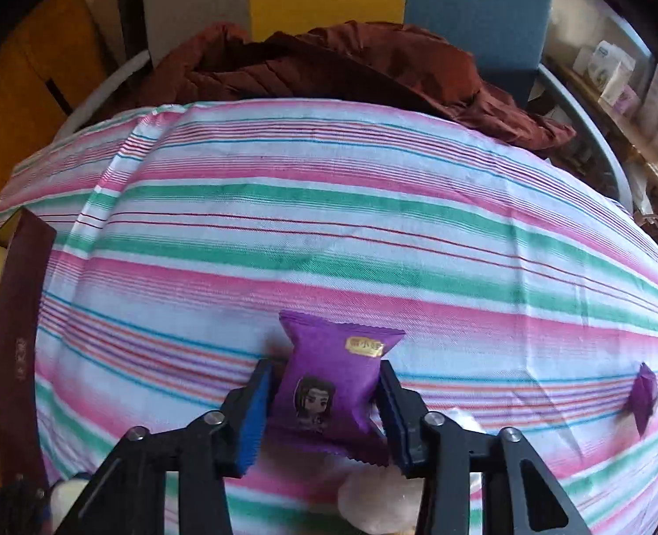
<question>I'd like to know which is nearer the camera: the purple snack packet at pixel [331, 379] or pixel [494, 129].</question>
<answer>The purple snack packet at pixel [331, 379].</answer>
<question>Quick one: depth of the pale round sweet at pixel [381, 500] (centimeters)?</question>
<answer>6.8 cm.</answer>
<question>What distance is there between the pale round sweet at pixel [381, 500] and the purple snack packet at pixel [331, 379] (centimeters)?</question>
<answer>5.1 cm.</answer>
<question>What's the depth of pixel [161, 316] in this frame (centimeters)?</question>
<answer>13.0 cm.</answer>
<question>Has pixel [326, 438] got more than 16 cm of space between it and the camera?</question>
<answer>Nope.</answer>
